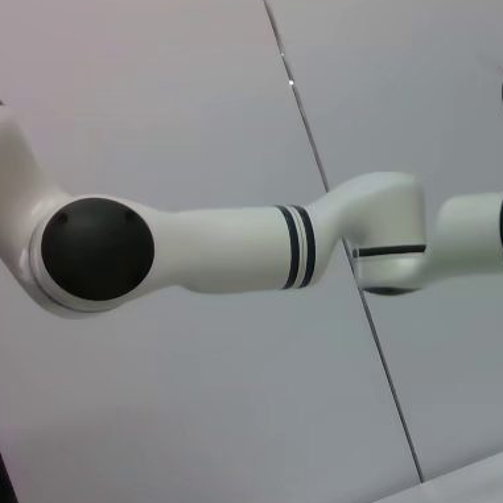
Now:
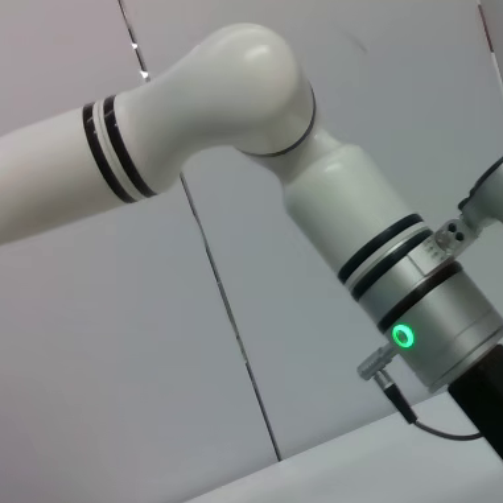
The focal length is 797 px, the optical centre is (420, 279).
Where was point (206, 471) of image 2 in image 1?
[352, 491]
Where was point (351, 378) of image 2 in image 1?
[492, 402]
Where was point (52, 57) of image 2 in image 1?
[214, 96]
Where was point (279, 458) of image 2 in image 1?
[422, 480]
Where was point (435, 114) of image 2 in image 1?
out of view
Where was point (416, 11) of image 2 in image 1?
out of view
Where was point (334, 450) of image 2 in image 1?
[476, 475]
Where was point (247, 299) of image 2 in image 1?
[390, 322]
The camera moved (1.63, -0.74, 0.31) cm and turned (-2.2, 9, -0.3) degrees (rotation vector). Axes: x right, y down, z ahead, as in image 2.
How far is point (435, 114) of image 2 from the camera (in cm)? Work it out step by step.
In image 1: out of view, so can't triangulate
Depth by eye ≈ 96.6 cm
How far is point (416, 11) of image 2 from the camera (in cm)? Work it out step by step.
In image 1: out of view, so can't triangulate
Depth by eye ≈ 94.9 cm
